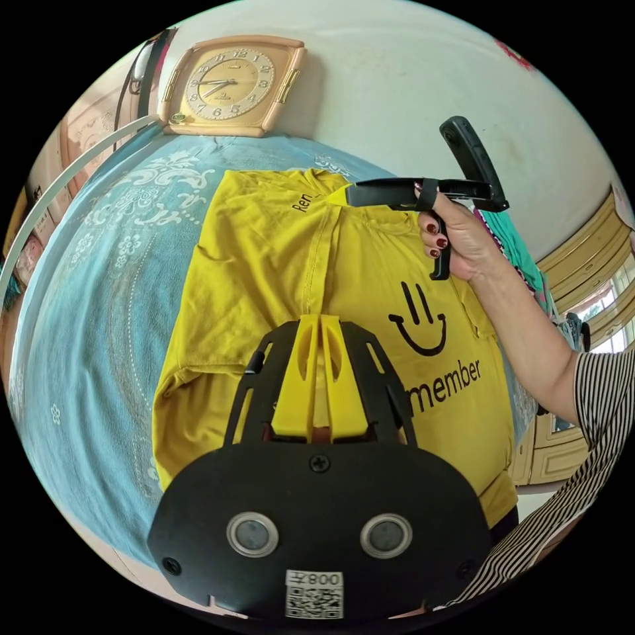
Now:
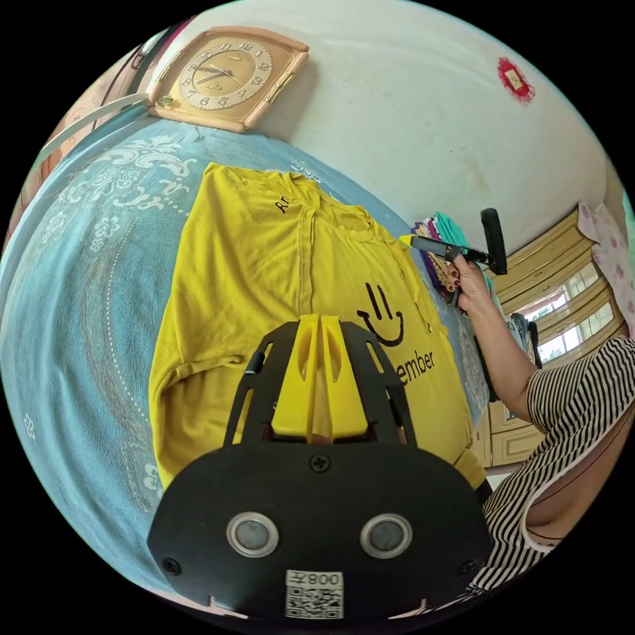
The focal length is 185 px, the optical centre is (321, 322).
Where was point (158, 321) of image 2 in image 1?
[171, 329]
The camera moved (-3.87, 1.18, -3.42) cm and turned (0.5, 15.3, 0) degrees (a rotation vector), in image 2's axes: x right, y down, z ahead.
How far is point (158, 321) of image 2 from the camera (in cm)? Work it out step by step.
Same point in image 1: (171, 329)
Lens distortion: too large to triangulate
Estimated depth ≈ 16.1 cm
